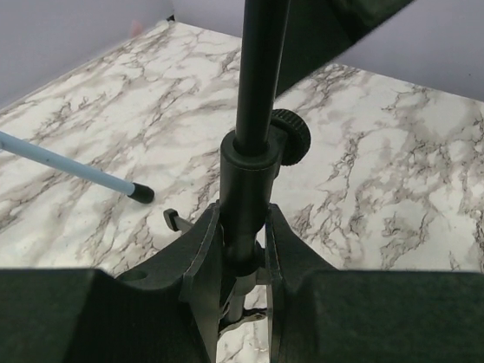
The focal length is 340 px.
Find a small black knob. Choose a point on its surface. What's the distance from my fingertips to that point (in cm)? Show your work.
Where the fingertips would meet: at (245, 211), depth ≈ 14.9 cm
Small black knob: at (285, 120), depth ≈ 12.0 cm
Forward = object depth − fingertip depth = 12.0 − 14.9 = -2.9 cm
Right of the fingertips ≈ 1.6 cm
Down from the fingertips ≈ -3.6 cm
Total distance = √(forward² + right² + down²) = √((-2.9)² + 1.6² + (-3.6)²) = 4.9 cm
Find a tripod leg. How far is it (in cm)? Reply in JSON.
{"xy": [9, 143], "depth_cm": 27.9}
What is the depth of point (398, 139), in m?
0.443
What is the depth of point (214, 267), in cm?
8.1
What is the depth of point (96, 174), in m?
0.336
